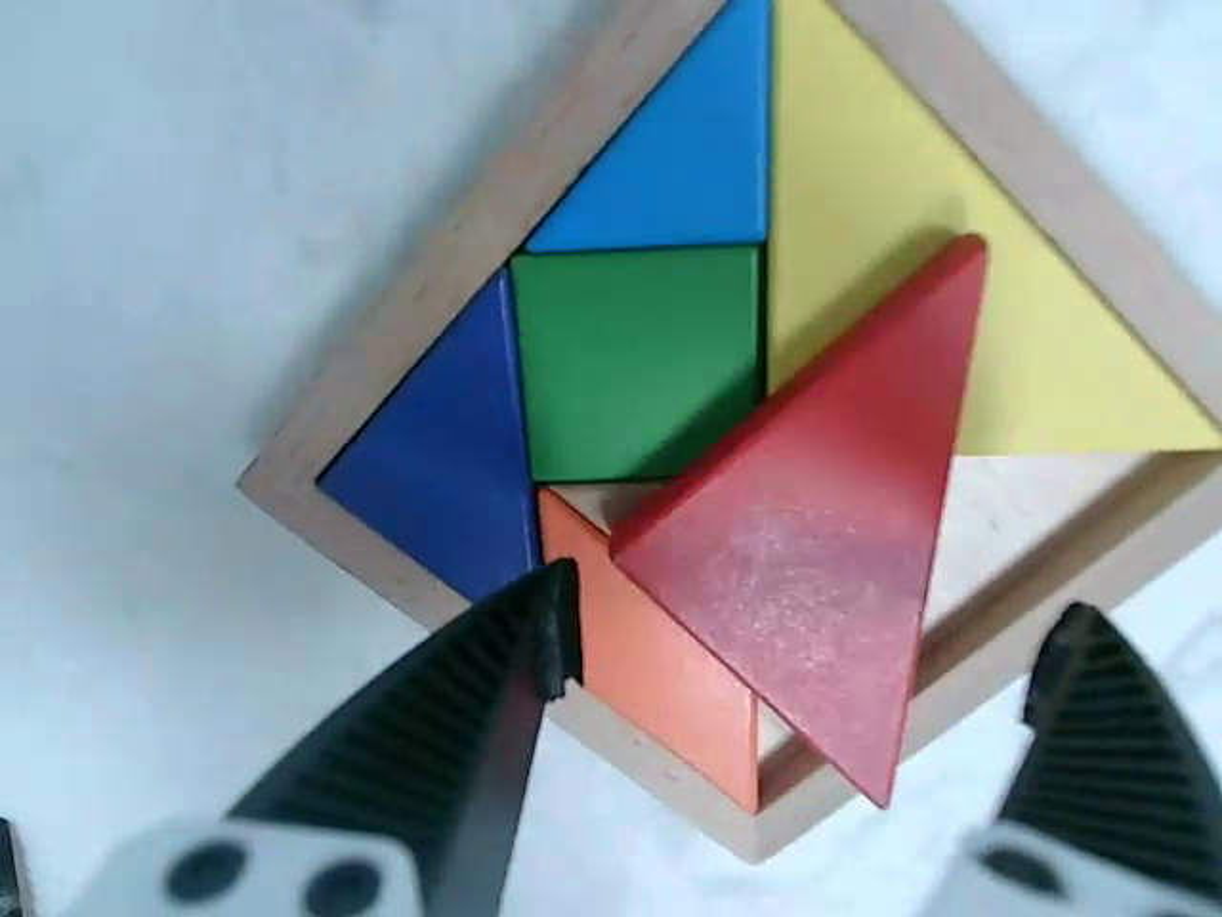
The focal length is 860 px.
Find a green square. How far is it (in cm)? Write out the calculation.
Pixel: (638, 339)
Opposite edges: (524, 370), (757, 359)
Apparent span = √((757 − 524)² + (370 − 359)²) = 233 px
True span ≈ 3.5 cm
Depth = focal length × true span / apparent span = 860 × 3.5 / 233 = 12.9 cm
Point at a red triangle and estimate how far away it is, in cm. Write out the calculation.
Pixel: (787, 549)
Opposite edges: (683, 476), (939, 522)
Apparent span = √((939 − 683)² + (522 − 476)²) = 260 px
True span ≈ 3.8 cm
Depth = focal length × true span / apparent span = 860 × 3.8 / 260 = 12.6 cm
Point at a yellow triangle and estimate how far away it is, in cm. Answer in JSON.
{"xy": [875, 186], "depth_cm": 11.8}
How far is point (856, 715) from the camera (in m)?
0.14
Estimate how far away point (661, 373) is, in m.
0.13
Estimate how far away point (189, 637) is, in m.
0.16
